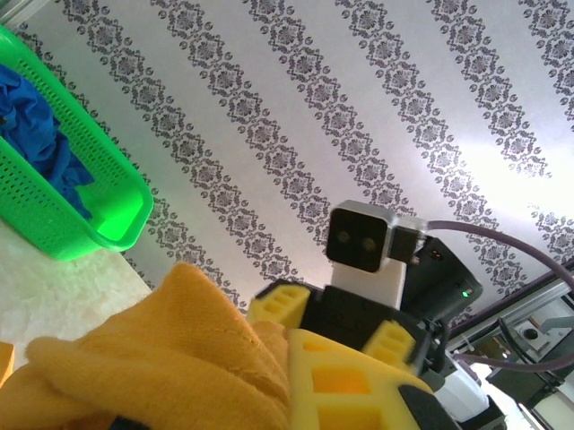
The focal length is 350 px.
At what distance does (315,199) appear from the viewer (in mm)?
705

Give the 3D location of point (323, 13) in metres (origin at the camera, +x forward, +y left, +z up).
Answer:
(0.617, -0.075, 0.360)

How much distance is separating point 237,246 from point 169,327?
0.65 metres

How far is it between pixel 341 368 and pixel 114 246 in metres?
0.47

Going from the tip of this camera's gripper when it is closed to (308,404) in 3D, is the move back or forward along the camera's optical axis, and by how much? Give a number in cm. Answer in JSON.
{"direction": "back", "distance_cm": 3.5}

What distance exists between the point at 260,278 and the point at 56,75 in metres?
0.54

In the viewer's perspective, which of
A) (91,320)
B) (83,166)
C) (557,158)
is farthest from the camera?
(557,158)

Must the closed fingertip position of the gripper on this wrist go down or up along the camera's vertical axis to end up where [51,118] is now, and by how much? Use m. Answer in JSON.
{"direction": "up", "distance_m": 0.182}

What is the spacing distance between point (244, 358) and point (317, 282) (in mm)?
692

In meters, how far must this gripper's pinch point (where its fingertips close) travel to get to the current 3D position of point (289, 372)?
0.03

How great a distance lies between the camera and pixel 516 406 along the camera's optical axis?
0.56 m

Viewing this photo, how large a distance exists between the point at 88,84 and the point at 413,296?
25.83 inches

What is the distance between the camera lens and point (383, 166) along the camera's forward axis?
27.18 inches

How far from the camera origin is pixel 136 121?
2.163 feet

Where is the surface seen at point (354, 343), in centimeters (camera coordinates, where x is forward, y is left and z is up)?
(24.0, -5.0, -8.6)

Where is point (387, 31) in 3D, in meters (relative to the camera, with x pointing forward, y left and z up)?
(0.626, -0.191, 0.333)

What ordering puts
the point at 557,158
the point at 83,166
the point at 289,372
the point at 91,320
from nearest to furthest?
the point at 289,372, the point at 91,320, the point at 83,166, the point at 557,158

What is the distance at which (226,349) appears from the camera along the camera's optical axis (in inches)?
2.87

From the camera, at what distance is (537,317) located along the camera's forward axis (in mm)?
753

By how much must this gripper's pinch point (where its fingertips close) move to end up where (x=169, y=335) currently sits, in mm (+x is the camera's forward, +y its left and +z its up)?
(-17, 25, 9)

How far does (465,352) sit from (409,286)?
58.3 cm

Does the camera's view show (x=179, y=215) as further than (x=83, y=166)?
Yes

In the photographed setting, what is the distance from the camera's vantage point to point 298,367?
2.77 inches

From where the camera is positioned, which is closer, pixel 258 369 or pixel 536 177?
pixel 258 369

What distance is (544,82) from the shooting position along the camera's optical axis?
0.65m

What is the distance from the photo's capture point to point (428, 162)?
69.0 centimetres

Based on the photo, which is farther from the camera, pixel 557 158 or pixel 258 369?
pixel 557 158
